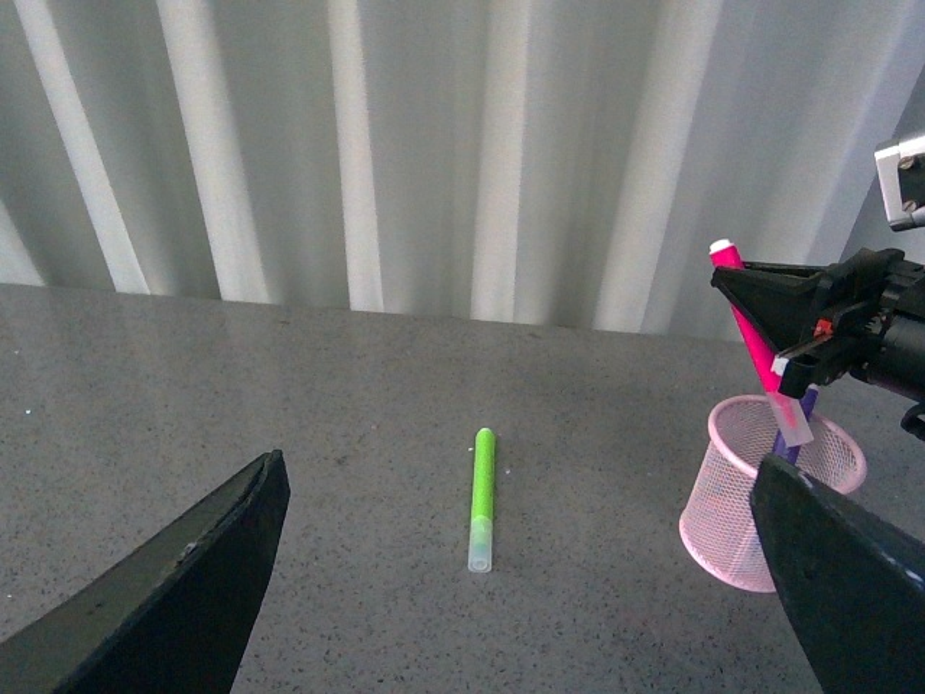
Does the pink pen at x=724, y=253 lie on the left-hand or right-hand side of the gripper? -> Right
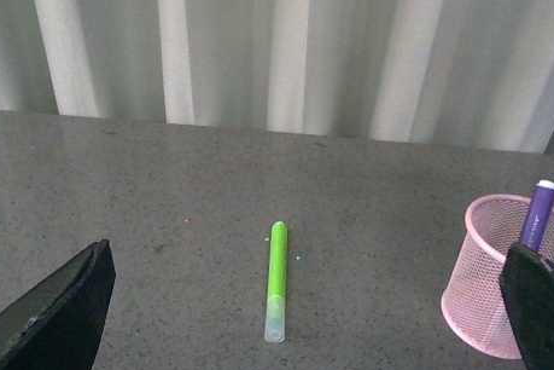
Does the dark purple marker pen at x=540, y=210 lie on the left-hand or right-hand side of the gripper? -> Right
